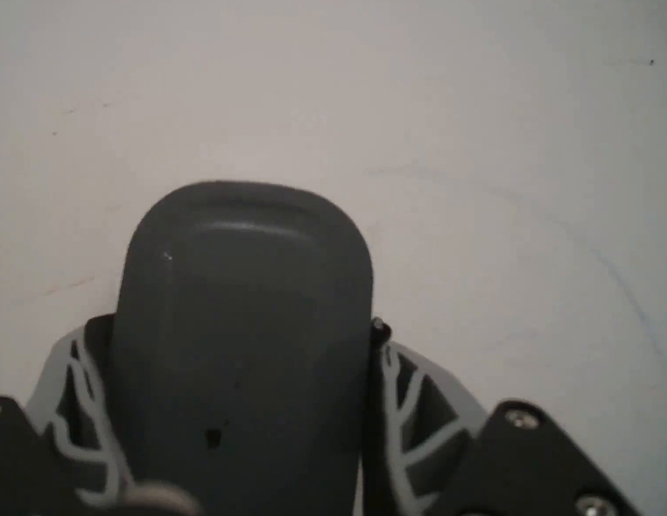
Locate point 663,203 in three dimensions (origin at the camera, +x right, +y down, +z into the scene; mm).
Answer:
(110, -17, 139)

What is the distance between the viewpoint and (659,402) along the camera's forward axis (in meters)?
0.133

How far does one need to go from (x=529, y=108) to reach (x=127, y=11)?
0.124 meters

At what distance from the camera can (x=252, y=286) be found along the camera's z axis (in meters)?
0.096

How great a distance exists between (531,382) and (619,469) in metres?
0.046

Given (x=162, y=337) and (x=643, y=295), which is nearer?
(x=162, y=337)

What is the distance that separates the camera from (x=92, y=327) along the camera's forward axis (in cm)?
9.8

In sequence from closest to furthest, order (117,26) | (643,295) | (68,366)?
(68,366)
(117,26)
(643,295)

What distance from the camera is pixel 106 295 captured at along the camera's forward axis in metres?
0.101

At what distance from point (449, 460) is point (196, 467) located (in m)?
0.058

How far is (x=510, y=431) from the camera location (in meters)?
0.076

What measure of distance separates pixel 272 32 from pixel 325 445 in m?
0.113

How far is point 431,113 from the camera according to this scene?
0.124m

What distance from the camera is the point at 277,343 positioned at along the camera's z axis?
0.313 ft

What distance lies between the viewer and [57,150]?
101mm

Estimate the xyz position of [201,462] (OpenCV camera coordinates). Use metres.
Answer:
(-0.030, 0.050, 0.099)

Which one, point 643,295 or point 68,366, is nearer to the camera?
point 68,366

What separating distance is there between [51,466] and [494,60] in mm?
150

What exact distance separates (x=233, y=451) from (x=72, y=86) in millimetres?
106

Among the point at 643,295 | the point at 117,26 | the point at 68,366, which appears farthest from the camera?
the point at 643,295

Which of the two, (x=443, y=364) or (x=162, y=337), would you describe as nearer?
(x=162, y=337)

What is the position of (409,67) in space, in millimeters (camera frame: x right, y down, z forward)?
(23, -55, 124)

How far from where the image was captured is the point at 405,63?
4.86 inches
